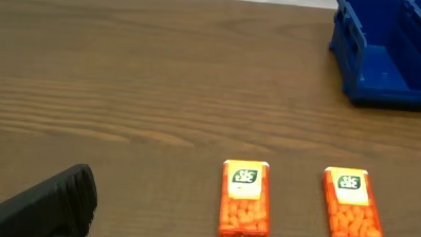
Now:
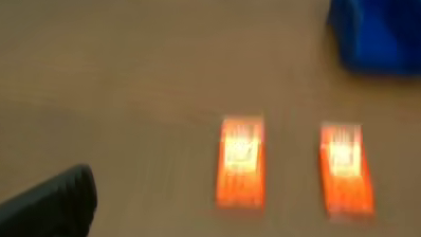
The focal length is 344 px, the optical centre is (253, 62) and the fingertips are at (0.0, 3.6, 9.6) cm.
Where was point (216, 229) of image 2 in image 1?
out of view
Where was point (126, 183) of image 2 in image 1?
[124, 215]
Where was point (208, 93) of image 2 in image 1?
[208, 121]
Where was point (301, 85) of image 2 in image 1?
[305, 113]
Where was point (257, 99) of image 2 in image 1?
[258, 128]
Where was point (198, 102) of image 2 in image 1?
[198, 130]
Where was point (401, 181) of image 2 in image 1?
[411, 213]
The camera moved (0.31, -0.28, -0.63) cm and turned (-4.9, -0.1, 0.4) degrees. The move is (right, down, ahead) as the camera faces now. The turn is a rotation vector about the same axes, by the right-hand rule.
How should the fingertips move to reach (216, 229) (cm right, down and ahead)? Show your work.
Same point in image 1: out of view, so can't triangulate
Depth ≈ 23.8 cm
Right of the camera = (x - centre x) · depth / focal length = (216 - 253) · 23.8 / 344 = -2.6 cm
Down from the camera = (y - centre y) · depth / focal length = (229 - 62) · 23.8 / 344 = 11.6 cm
From the fingertips = (right, down, depth) - fingertips = (-2.6, 11.6, 23.8) - (0.0, 3.6, 9.6) = (-2.6, 8.0, 14.2) cm
Between the fingers? no
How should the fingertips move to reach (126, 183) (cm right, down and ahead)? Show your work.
Same point in image 1: (124, 215)
Lens distortion: small
Corrected for the turn = (124, 215) rotated by (4.9, 0.1, -0.4) degrees = (130, 182)
Shift in x = 130 - 126 = 4 px, too small to triangulate
Depth ≈ 25.9 cm
Right of the camera ≈ -9.7 cm
Down from the camera ≈ 9.2 cm
From the fingertips = (right, down, depth) - fingertips = (-9.7, 9.2, 25.9) - (0.0, 3.6, 9.6) = (-9.7, 5.6, 16.3) cm
Between the fingers? no
